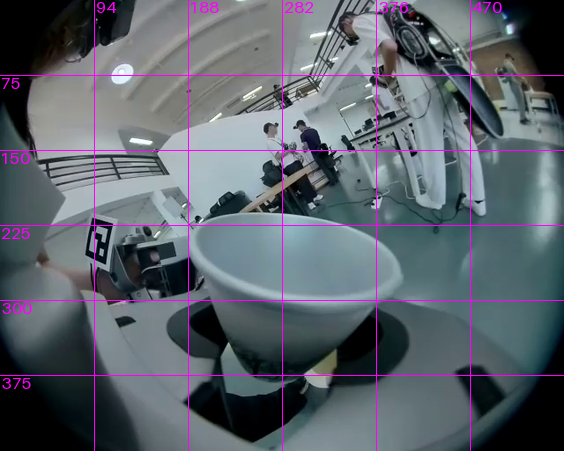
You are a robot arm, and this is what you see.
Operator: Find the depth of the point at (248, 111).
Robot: 3.85 m
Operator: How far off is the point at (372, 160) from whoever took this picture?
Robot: 2.61 m
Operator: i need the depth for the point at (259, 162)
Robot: 2.91 m
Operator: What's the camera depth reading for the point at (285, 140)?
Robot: 2.80 m
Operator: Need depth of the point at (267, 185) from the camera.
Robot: 2.88 m
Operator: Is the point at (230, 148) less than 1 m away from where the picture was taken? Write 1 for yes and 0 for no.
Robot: 0
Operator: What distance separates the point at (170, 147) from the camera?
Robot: 2.64 m
